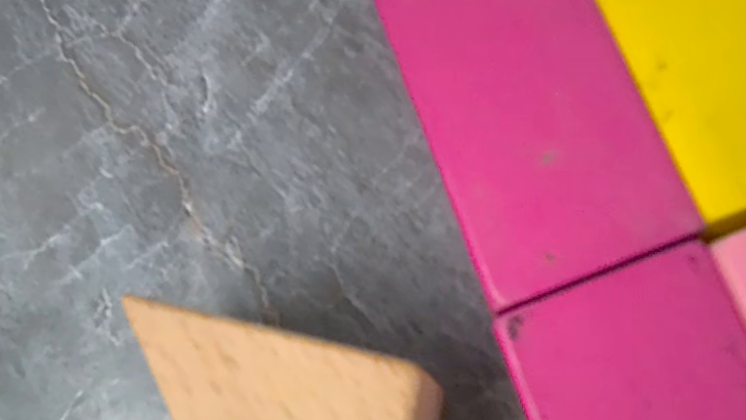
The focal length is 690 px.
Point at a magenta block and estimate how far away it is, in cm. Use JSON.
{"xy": [550, 152], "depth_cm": 9.6}
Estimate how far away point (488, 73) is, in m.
0.10
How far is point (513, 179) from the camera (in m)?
0.10
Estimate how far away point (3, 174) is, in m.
0.13
